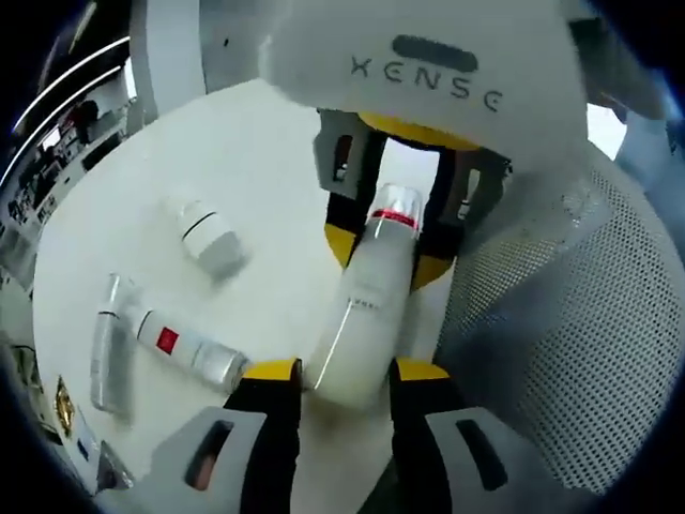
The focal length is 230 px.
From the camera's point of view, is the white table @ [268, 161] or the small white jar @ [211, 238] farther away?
white table
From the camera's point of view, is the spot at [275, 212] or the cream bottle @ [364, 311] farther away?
spot at [275, 212]
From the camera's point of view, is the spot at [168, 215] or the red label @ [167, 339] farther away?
spot at [168, 215]
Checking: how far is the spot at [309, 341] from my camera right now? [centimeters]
13.8
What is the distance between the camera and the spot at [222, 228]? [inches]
6.0
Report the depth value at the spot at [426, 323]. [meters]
0.148
